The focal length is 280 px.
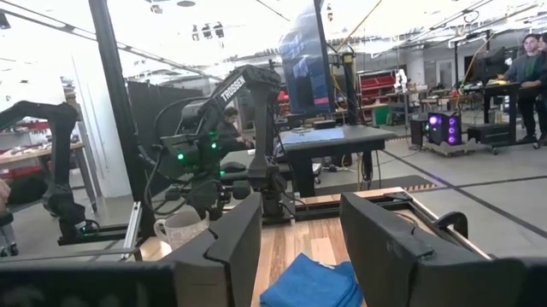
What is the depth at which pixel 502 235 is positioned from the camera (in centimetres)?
212.1

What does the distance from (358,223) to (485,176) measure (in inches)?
159.86

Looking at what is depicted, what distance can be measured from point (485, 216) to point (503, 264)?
3060 mm

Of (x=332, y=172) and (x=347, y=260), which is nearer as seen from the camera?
(x=347, y=260)

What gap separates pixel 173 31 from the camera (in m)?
4.549

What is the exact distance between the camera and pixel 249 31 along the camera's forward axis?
4732 mm

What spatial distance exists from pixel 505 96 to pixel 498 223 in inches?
111.87

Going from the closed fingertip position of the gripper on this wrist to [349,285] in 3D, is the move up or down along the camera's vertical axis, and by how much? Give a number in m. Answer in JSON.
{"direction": "down", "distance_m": 0.200}

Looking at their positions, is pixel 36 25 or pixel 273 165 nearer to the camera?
pixel 273 165

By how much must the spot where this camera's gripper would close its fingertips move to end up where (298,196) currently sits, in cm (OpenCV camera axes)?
(7.2, 12.2, 82.9)

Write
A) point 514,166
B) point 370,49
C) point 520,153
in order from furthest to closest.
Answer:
point 370,49 → point 520,153 → point 514,166

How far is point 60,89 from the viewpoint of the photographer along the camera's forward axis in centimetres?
363.9

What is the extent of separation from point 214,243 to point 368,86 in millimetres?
6027

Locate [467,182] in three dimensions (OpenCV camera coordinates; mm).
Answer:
(2268, 317, 3223)

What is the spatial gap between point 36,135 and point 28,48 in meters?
1.106

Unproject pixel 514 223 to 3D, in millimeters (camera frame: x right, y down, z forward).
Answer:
(1971, 564, 2251)

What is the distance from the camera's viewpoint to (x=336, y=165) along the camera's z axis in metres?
4.200

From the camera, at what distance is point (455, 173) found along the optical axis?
3.559m

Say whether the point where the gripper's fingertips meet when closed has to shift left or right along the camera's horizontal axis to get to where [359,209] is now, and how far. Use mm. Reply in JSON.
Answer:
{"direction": "right", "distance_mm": 18}

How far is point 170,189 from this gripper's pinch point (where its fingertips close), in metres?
0.545

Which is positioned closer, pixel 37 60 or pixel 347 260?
pixel 347 260

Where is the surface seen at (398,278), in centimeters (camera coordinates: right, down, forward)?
(3.2, 3.2, 7.1)

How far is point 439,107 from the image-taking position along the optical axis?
5.103 metres

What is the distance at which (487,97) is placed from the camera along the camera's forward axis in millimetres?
4299

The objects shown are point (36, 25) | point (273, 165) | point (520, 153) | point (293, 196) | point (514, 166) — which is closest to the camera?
point (273, 165)

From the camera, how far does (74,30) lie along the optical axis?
3143mm

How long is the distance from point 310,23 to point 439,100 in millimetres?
4918
